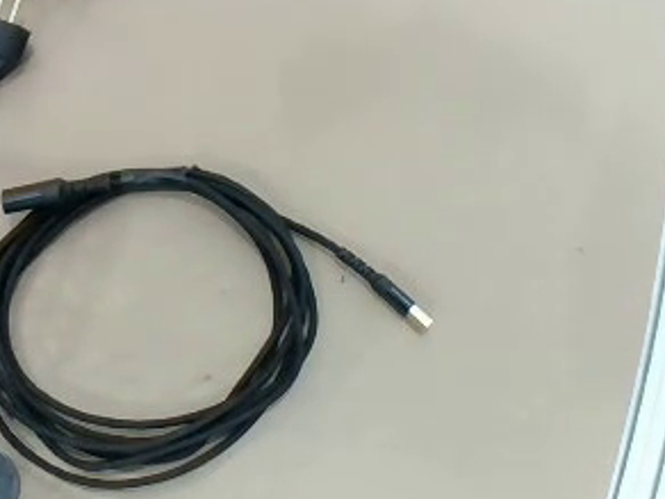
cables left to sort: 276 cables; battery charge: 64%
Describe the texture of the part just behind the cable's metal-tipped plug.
It has a ridged, segmented texture.
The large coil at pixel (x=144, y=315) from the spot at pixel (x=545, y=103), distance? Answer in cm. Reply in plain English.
The direct distance between the large coil at pixel (x=144, y=315) and the spot at pixel (x=545, y=103) works out to 25.4 cm.
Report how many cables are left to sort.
There are 276 cables left to sort.
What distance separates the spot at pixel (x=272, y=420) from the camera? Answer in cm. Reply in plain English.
The spot at pixel (x=272, y=420) has a depth from the camera of 38.6 cm.
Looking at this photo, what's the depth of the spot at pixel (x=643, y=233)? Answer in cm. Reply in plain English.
Seen from the camera, the spot at pixel (x=643, y=233) lies at a depth of 44.1 cm.
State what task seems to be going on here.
Possibly handling a coiled cable; unclear.
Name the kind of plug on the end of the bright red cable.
The cable is black; its plug looks like USB.
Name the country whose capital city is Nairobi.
Nairobi is the capital of Kenya.
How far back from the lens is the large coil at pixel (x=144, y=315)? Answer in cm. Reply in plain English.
The distance between the lens and the large coil at pixel (x=144, y=315) is 39.9 cm.
